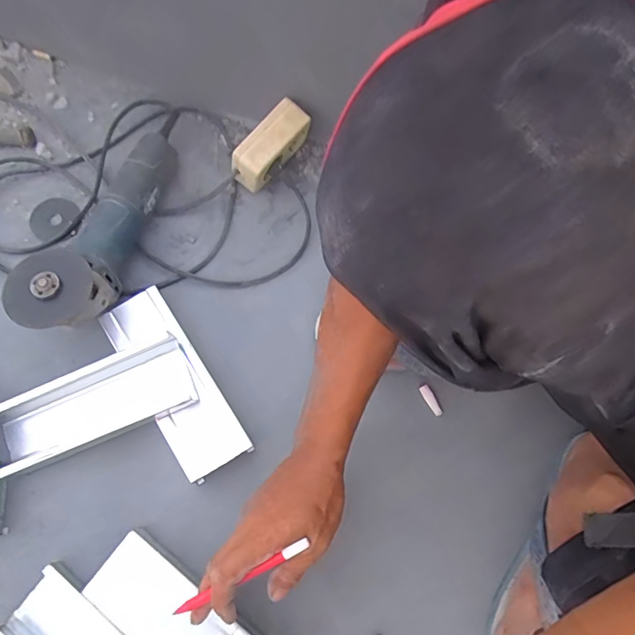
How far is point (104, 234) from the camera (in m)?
0.53
